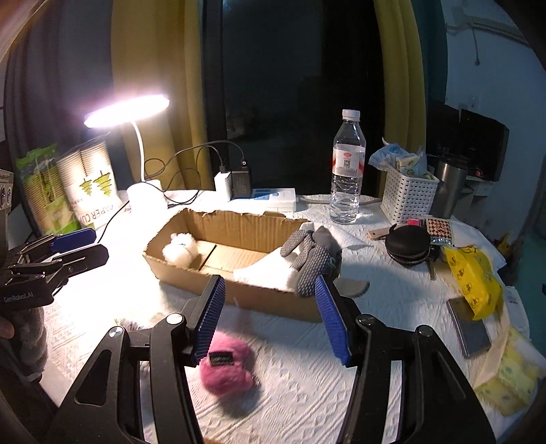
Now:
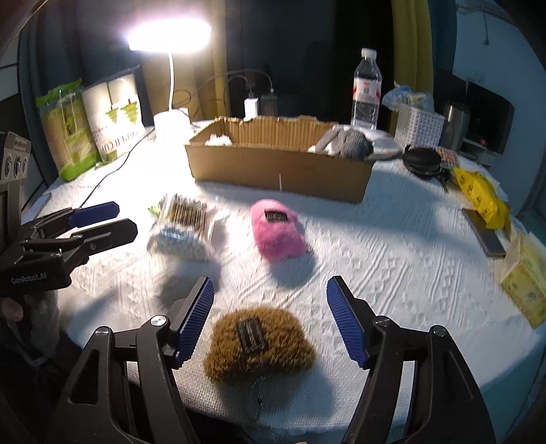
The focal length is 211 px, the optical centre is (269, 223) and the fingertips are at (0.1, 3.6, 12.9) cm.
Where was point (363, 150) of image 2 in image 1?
[328, 269]
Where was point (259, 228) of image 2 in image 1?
[203, 369]
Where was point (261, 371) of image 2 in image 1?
out of view
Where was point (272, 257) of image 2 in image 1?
[217, 395]
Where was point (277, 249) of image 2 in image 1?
[220, 391]
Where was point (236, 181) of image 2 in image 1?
[196, 291]
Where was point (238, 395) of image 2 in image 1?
out of view
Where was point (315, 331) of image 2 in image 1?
out of view
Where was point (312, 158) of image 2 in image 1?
[265, 292]
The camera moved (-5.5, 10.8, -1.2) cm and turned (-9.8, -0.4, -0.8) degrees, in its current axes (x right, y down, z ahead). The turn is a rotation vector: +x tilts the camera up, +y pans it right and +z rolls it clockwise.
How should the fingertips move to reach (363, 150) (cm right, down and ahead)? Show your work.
Same point in image 1: (328, 269)
Lens distortion: too large to triangulate
Depth by eye ~ 22.7 cm
Right of the camera ~ 11.4 cm
Down from the camera ~ -8.8 cm
From the fingertips = (right, down, depth) - fingertips = (11.4, -8.8, 22.7) - (0.1, 3.6, 12.9) = (11.3, -12.4, 9.8) cm
If I closed now, would that point be between the fingertips? no
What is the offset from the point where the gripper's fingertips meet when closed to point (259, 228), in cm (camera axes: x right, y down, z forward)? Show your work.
Same point in image 1: (203, 369)
Lens distortion: too large to triangulate
Depth by eye ~ 19.6 cm
Right of the camera = (x - centre x) * depth / focal length = (259 - 269) * 19.6 / 211 = -0.9 cm
Down from the camera = (y - centre y) * depth / focal length = (228 - 223) * 19.6 / 211 = 0.5 cm
From the fingertips = (right, down, depth) - fingertips = (-0.9, 0.5, 19.6) - (0.1, 3.6, 12.9) = (-1.0, -3.1, 6.7) cm
If I closed now, would that point be between the fingertips? no
